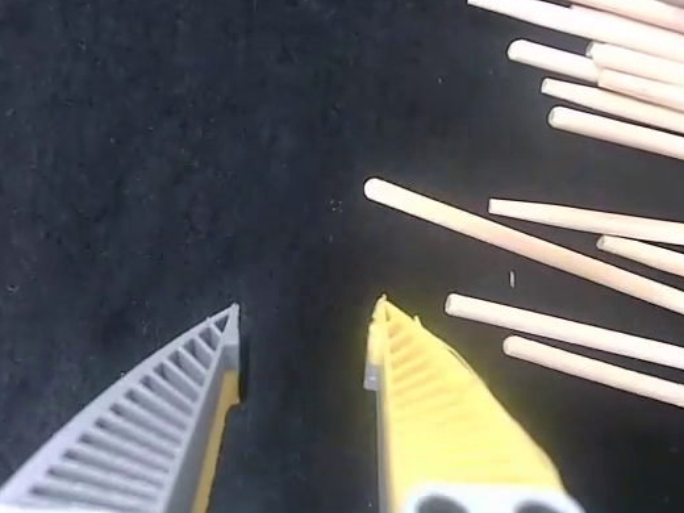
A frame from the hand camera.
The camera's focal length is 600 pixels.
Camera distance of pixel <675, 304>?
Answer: Roughly 167 mm from the viewpoint.
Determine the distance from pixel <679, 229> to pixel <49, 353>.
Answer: Best guess: 170 mm.
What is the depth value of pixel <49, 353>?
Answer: 155 mm or so.
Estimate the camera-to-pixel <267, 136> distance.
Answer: Approximately 161 mm.
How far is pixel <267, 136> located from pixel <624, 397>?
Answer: It comes to 118 mm.
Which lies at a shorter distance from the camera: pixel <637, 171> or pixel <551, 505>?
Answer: That's pixel <551, 505>.
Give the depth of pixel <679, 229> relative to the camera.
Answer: Depth: 166 mm.
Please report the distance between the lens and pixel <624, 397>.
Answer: The camera is 166 mm from pixel <624, 397>.
